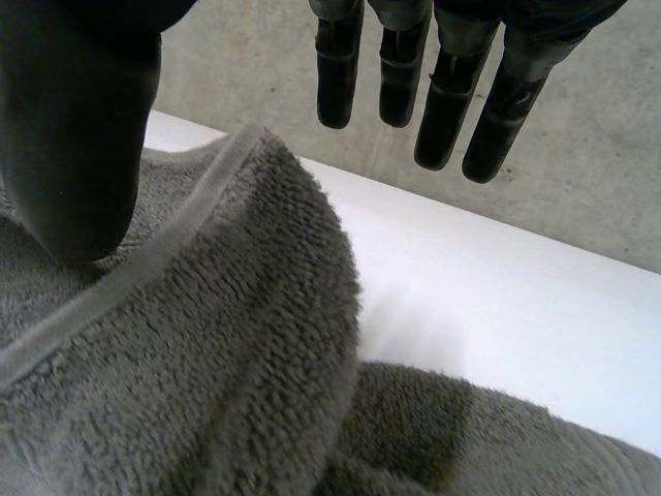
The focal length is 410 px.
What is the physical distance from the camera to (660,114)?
513 mm

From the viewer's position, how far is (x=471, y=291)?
1.423 ft

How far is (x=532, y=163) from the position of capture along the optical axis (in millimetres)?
591

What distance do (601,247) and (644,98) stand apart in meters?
0.204

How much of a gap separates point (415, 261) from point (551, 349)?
0.160 metres

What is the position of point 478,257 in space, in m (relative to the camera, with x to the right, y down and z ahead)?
(0.188, 0.016, 0.502)

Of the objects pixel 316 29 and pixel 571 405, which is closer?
pixel 571 405

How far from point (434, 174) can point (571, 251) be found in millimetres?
230

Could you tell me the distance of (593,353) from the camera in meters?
0.371

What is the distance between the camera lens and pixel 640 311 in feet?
1.492

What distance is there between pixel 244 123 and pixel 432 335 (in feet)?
1.869

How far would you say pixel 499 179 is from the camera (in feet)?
2.020

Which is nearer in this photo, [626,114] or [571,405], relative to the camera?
[571,405]

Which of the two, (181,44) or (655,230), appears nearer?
(655,230)

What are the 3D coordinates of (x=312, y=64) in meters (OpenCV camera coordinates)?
(-0.024, -0.302, 0.682)

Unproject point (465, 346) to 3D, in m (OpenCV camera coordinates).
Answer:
(0.123, 0.091, 0.361)

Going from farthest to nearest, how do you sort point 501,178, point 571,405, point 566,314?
1. point 501,178
2. point 566,314
3. point 571,405

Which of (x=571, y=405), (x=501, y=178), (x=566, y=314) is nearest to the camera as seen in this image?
(x=571, y=405)

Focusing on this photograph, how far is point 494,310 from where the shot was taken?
0.413 m

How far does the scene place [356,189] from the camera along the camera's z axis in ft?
2.082

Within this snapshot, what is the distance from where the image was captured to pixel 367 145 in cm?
68.6

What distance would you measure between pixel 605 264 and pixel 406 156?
1.071 ft

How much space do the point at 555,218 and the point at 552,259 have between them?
0.094m
